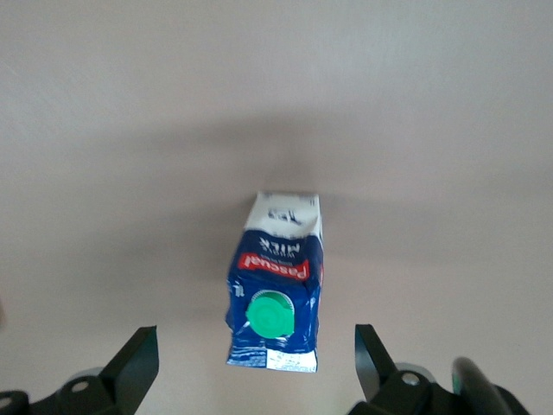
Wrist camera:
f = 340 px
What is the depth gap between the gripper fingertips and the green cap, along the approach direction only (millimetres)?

80 mm

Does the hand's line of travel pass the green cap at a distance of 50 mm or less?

Yes

